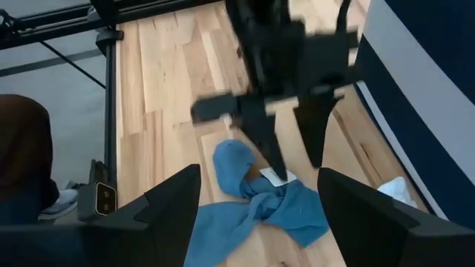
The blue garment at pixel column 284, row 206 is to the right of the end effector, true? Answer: yes
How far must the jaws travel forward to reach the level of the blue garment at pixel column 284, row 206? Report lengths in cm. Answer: 15.0 centimeters or so.
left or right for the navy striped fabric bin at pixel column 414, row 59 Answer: Looks like right.
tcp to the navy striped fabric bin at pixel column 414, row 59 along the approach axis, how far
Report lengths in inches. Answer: Looks like 7.2 inches.
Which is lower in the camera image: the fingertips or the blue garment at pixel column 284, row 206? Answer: The blue garment at pixel column 284, row 206 is lower in the camera image.
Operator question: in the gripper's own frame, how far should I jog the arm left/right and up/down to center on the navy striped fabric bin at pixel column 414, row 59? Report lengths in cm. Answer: Shift 18.6 centimeters right and 4.1 centimeters up.
